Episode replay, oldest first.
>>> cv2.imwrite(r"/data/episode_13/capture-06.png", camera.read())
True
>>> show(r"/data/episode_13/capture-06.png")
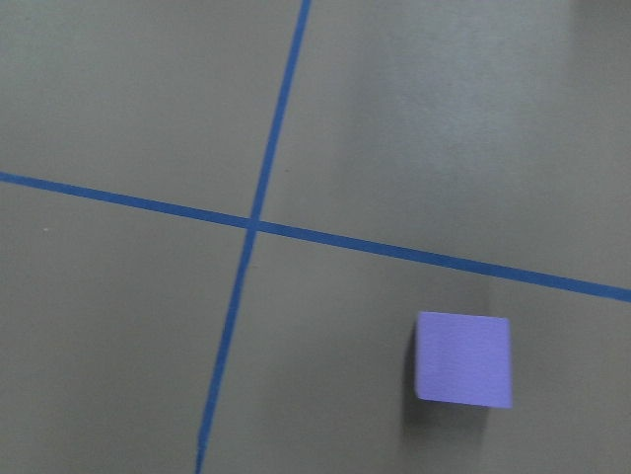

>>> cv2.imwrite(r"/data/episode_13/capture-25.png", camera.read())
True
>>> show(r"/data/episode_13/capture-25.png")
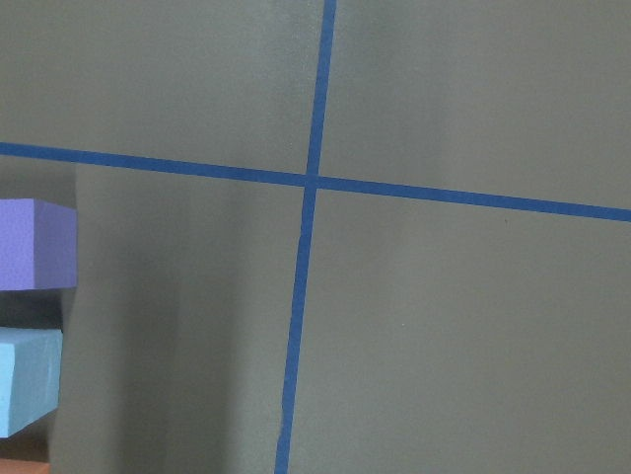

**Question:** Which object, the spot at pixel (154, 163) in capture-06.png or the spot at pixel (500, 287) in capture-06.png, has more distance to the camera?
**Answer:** the spot at pixel (154, 163) in capture-06.png

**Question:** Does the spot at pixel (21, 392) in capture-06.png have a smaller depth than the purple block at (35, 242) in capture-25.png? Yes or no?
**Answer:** no

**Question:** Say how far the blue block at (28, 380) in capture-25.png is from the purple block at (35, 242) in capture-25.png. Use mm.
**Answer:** 97 millimetres

